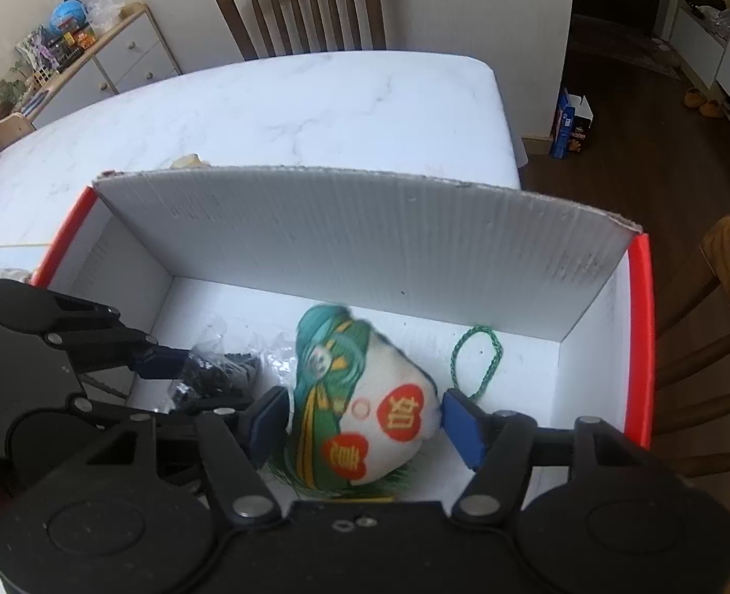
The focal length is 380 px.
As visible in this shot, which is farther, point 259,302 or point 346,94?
point 346,94

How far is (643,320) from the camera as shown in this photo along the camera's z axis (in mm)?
97

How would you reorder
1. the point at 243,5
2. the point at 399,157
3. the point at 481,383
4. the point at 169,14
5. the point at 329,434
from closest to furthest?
the point at 329,434 < the point at 481,383 < the point at 399,157 < the point at 243,5 < the point at 169,14

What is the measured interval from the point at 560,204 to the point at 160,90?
22.62 inches

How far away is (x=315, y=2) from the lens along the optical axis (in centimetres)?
83.7

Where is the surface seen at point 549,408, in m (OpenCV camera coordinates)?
(0.101, 0.061, 0.186)

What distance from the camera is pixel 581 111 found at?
1.060m

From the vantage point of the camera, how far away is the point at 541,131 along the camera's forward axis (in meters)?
1.172

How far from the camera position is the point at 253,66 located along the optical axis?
1.374ft

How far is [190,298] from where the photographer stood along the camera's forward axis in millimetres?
260

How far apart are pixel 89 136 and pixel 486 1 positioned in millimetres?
1010

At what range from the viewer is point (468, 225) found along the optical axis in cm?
14.3

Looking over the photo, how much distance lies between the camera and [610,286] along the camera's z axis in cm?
13.3

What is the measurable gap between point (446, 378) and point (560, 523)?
15.8 centimetres

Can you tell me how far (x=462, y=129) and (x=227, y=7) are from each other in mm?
960

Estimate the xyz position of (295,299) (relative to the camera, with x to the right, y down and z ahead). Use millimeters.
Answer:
(-45, 1, 244)

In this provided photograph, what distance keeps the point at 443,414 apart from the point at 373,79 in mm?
348

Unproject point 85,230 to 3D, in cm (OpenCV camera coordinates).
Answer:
(-16.6, -4.1, 18.2)

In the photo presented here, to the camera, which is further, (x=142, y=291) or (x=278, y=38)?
(x=278, y=38)

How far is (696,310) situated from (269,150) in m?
1.233

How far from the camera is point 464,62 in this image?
34.9cm

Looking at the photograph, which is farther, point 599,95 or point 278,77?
point 599,95

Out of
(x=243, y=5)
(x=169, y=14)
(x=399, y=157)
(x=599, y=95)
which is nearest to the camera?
(x=399, y=157)
